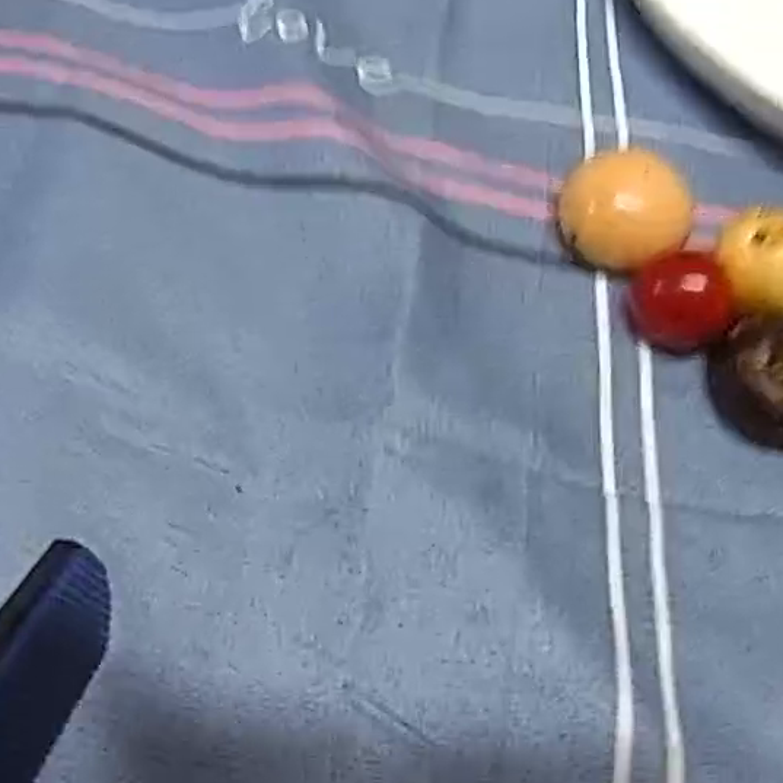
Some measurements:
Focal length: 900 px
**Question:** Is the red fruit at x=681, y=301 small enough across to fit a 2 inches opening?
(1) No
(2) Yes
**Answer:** 2

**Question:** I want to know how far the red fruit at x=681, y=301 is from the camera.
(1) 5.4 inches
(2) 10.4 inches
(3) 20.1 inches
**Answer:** 2

